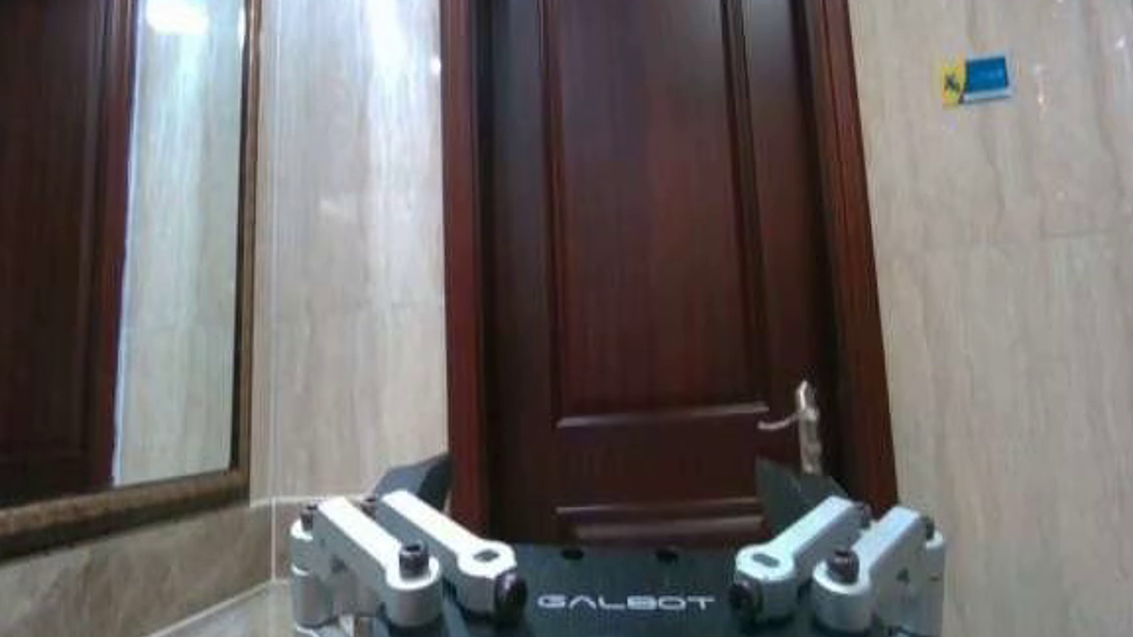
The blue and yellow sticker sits 121.5 centimeters from the camera.
